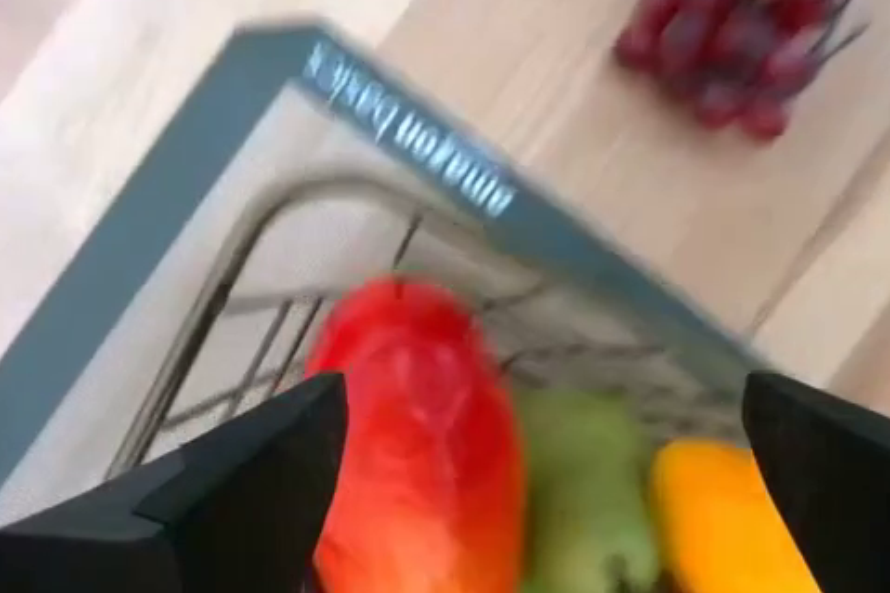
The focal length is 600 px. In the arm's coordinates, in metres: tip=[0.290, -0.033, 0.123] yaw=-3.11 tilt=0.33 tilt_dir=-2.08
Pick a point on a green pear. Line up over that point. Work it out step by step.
Green pear: pixel (591, 560)
Spot straight below the gripper: (493, 355)
Gap right in the picture ≈ 0.024 m
Gap up in the picture ≈ -0.054 m
Picture right, in the arm's axes = (cos(yaw), sin(yaw)) = (cos(-3.11), sin(-3.11)) = (-1.000, -0.032)
Picture up, in the arm's axes = (-sin(yaw), cos(yaw)) = (0.032, -1.000)
Move = gap right × picture right + gap up × picture up = 0.024 × (-1.000, -0.032) + (-0.054) × (0.032, -1.000) = (-0.026, 0.053) m
Goal = tip + move = (0.290, -0.033) + (-0.026, 0.053) = (0.264, 0.020) m
Length of the move = √((-0.026)² + 0.053²) = 0.059 m
Lined up before moving (within 0.02 m)? 0.059 ≥ 0.02, so no
